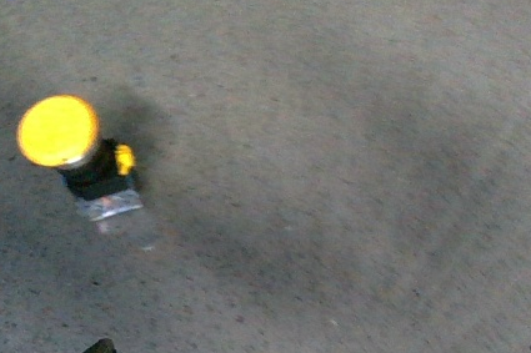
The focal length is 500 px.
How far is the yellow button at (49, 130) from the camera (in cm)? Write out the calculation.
Real span ≈ 3.8 cm
Edge pixels: (19, 130), (98, 130)
Span in pixels = 98 − 19 = 79 px
Distance = focal length × real span / span in pixels = 500 × 3.8 / 79 = 24.1 cm
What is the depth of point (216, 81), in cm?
32.9
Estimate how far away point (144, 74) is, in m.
0.336
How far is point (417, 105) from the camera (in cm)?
31.4
